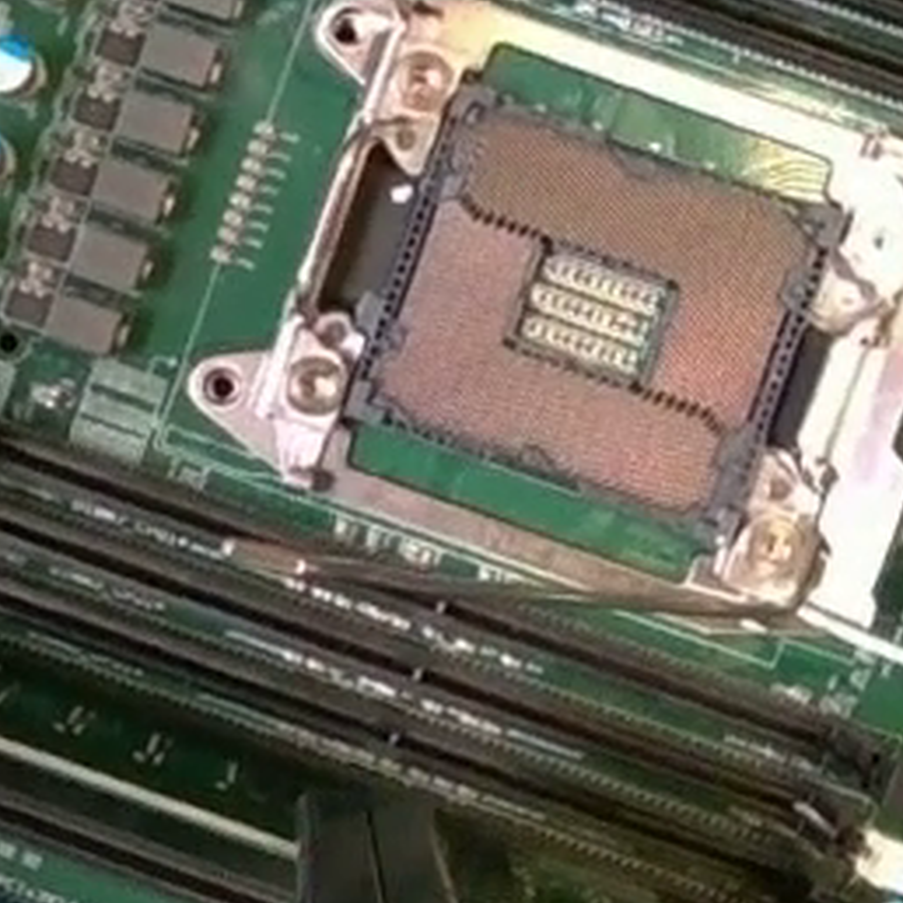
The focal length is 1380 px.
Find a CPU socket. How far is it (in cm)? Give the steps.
Position in the image: (582, 313)
Edges: (400, 248), (786, 383)
Apparent size = √((786 − 400)² + (383 − 248)²) = 409 px
Real size ≈ 5.9 cm
Distance from the camera = focal length × real size ÷ apparent size = 1380 × 5.9 ÷ 409 = 19.9 cm
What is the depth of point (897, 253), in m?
0.20
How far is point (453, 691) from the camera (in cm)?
19.9
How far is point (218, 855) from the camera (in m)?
0.20
